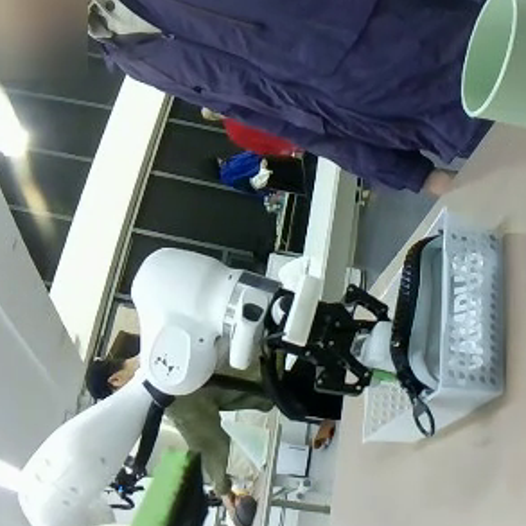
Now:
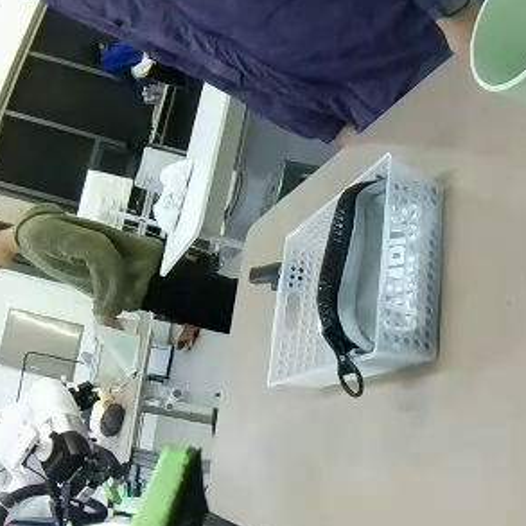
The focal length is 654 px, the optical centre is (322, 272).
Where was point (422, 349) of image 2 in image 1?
[489, 384]
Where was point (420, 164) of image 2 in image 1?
[483, 215]
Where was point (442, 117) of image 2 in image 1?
[498, 171]
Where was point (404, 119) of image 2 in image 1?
[470, 180]
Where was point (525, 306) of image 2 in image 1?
out of view
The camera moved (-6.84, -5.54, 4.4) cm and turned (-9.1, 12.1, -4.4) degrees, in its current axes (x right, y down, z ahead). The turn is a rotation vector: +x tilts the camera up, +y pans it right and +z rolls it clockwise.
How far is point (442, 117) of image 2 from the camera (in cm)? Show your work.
In image 1: (498, 171)
Lens distortion: too large to triangulate
Depth by eye ≈ 68.5 cm
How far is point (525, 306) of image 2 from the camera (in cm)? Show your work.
In image 1: out of view, so can't triangulate
Depth by eye ≈ 50.4 cm
